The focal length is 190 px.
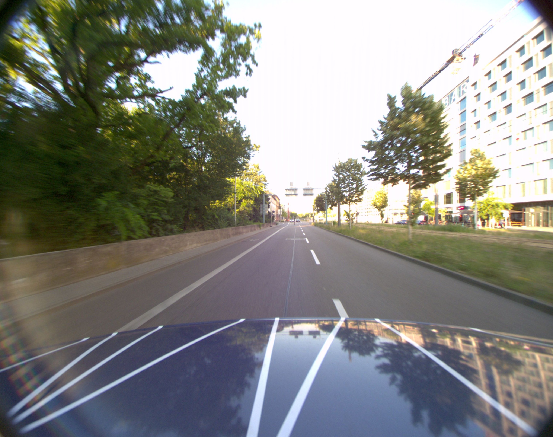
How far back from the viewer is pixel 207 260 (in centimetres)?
845

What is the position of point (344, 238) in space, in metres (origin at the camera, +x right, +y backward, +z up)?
(5.24, -15.17, -1.35)

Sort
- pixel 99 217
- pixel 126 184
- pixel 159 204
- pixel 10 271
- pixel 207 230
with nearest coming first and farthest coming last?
pixel 10 271
pixel 99 217
pixel 126 184
pixel 159 204
pixel 207 230

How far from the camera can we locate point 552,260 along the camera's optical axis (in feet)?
17.5

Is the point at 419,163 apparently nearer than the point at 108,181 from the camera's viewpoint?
No

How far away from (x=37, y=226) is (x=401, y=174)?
513 inches

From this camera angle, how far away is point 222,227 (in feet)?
48.1

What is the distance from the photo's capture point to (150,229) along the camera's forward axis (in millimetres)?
8649

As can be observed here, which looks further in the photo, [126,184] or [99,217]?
[126,184]

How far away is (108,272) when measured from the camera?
5506 mm

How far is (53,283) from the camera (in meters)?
4.25

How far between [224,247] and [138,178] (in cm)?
645

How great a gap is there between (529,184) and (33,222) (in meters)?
53.7

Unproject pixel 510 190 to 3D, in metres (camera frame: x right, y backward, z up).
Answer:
(40.48, -33.69, 5.28)

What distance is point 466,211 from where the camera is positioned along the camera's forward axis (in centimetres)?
3988

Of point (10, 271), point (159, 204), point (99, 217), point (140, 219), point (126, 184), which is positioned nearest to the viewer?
point (10, 271)

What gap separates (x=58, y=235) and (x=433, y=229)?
2763cm

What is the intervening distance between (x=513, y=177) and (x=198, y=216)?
166 feet

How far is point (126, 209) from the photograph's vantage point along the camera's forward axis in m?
7.83

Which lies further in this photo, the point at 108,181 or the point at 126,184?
the point at 126,184

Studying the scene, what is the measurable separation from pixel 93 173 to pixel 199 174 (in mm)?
8855

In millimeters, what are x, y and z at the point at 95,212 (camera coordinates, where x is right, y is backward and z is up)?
(-5657, -6024, 265)

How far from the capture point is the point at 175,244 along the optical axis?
27.8 ft
